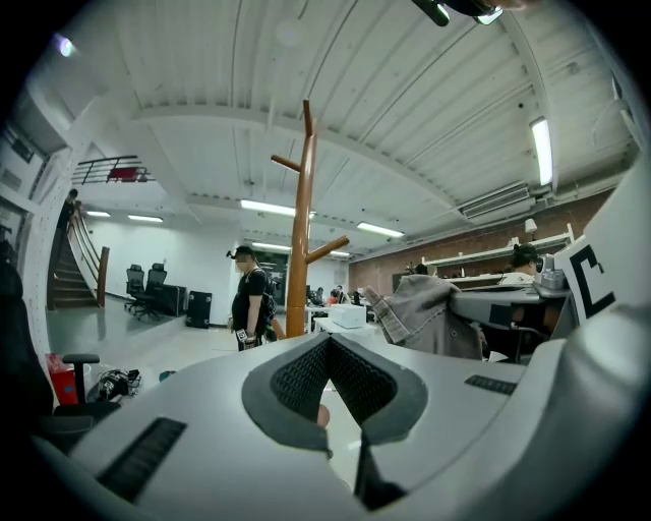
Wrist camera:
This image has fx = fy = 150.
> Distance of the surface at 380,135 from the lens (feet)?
Approx. 4.6 ft.
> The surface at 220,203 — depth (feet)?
Approx. 8.9 ft.
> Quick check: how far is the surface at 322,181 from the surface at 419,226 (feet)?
Approx. 9.2 ft.
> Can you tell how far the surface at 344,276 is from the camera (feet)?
Approx. 16.4 ft.
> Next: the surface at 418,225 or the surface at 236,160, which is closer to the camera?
The surface at 236,160.
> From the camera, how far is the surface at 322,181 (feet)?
Approx. 7.6 ft.
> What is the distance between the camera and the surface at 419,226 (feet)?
Approx. 11.9 ft.
